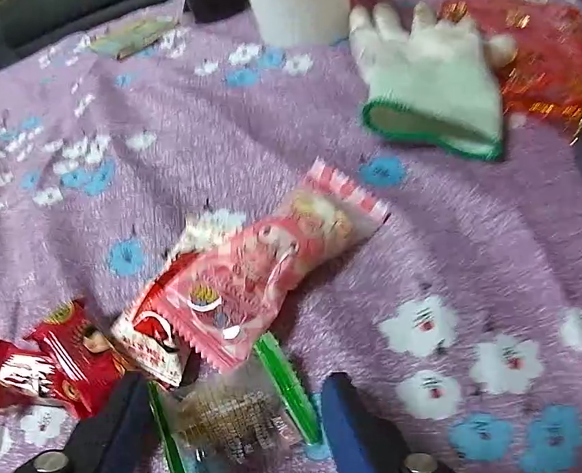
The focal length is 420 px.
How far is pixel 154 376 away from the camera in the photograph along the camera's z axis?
141 mm

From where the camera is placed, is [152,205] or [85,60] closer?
[152,205]

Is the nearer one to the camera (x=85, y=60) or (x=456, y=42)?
(x=456, y=42)

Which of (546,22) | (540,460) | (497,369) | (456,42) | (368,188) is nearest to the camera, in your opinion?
(540,460)

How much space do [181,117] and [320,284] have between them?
16.1cm

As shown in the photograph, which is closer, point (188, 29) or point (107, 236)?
point (107, 236)

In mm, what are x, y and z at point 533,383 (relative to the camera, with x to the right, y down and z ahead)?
(84, 47, 119)

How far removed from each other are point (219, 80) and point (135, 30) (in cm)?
22.8

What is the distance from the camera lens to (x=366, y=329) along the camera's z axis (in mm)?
146

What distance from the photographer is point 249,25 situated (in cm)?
36.1

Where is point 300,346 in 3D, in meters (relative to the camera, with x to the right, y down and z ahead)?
(0.004, 0.039, 0.145)

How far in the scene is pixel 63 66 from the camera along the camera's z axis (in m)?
0.438

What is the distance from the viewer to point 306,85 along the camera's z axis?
0.852ft

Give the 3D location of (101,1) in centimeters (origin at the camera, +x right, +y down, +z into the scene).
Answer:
(-60.0, -80.8, 114.9)

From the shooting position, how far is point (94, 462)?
0.223 feet

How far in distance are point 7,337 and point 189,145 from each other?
0.483 feet

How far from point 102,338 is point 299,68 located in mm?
220

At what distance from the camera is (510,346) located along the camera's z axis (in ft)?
0.425

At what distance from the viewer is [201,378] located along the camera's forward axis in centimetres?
13.1

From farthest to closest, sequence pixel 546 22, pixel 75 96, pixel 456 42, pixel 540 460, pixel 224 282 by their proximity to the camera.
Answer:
pixel 75 96, pixel 546 22, pixel 456 42, pixel 224 282, pixel 540 460

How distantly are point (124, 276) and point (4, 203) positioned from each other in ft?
0.490

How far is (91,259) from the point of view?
0.632ft

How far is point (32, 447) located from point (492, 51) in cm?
30.6
